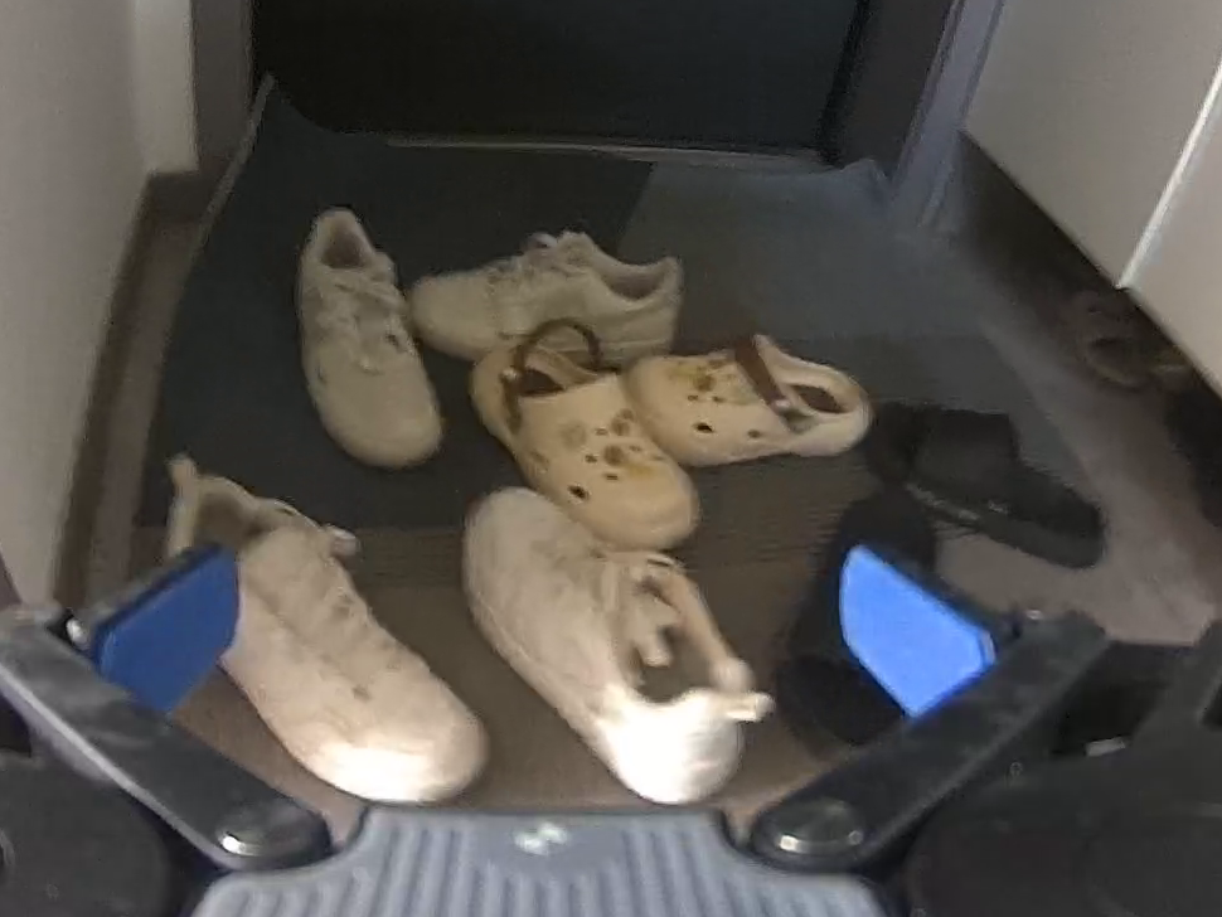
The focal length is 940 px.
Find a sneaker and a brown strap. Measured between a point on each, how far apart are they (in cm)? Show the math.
Sneaker: at (581, 615), depth ≈ 63.1 cm
Brown strap: at (748, 354), depth ≈ 88.4 cm
Offset across the image ≈ 24.1 cm
Depth offset = 88.4 − 63.1 = 25.3 cm
Total distance = √(offset across the image² + depth offset²) = √(24.1² + 25.3²) = 34.9 cm
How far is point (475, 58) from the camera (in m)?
1.265
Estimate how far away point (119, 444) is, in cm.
79.7
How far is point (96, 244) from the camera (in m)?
0.819
